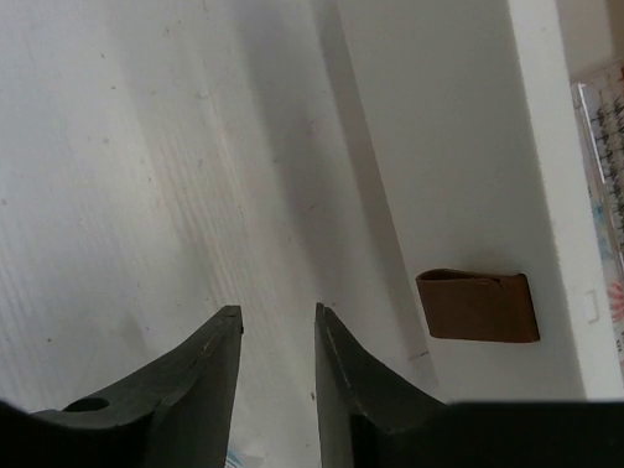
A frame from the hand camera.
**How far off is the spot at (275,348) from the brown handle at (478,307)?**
13.4 cm

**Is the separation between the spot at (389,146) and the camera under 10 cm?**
No

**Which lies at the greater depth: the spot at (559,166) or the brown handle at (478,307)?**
The brown handle at (478,307)

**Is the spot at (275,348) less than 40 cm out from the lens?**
Yes

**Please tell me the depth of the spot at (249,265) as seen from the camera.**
24.2 cm

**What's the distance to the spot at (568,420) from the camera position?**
3.3 cm

